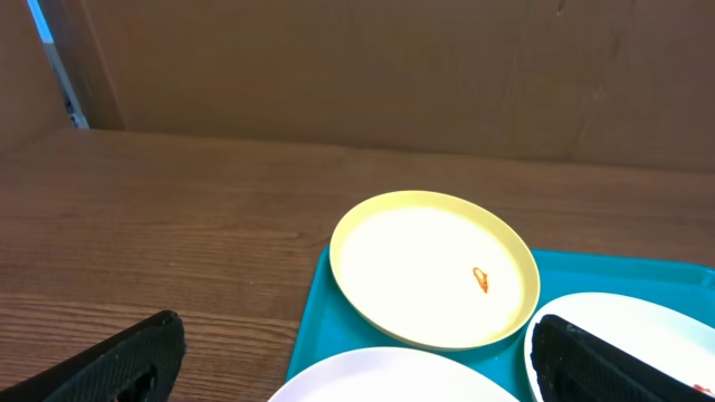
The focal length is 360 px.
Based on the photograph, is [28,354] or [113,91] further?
[113,91]

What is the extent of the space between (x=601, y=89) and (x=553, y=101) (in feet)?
0.223

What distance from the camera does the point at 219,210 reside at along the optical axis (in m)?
0.424

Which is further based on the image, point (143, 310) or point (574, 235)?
point (574, 235)

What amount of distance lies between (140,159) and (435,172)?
0.433 m

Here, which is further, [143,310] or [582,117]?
[582,117]

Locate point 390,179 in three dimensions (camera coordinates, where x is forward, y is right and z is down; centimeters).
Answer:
(51.4, 4.4, -3.2)

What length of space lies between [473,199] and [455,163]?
10.7 cm

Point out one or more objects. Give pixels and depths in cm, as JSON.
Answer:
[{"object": "yellow-green plate", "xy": [434, 268], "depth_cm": 34.6}]

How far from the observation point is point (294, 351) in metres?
0.250

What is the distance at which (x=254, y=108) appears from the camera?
1.936 feet

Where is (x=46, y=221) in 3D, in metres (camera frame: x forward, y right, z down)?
(0.387, -0.338, 0.021)

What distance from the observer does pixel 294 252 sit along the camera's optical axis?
36.7 cm

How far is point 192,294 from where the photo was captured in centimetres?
31.3

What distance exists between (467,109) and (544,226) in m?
0.223

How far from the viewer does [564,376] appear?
8.2 centimetres

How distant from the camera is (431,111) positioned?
1.870 feet

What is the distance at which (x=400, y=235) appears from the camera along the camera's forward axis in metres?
0.372
